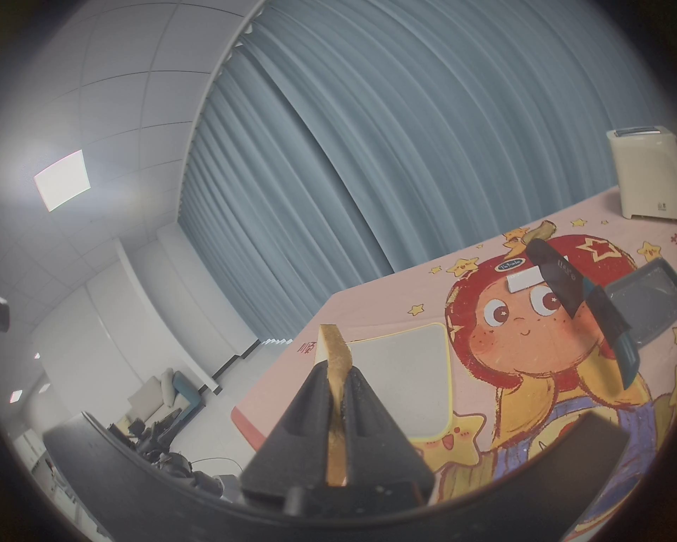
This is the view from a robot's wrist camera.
- how far away is the surface at [258, 133] from the camera in this shot
Report lengths in meters. Round it.
= 1.1
- I'd like the distance from the camera to the surface at [207, 304]. Report lengths in meters. Round it.
= 2.8
- Measure the surface at [207, 304] to the surface at [258, 133], straight line. Report lengths in meters. Round it.
= 2.9
- Is the surface at [382, 106] nearer to the camera than the surface at [287, 271], or the other way round?
= surface at [382, 106]
- What is the distance between the camera and the surface at [239, 175]? Report lengths in meters. Round it.
= 1.4
- Between the surface at [287, 271] and the surface at [382, 106], how far is it? Report lengths in meters. Round it.
= 1.5
- Estimate the camera's range to the surface at [190, 319]. Report lengths in meters. Round it.
= 2.7
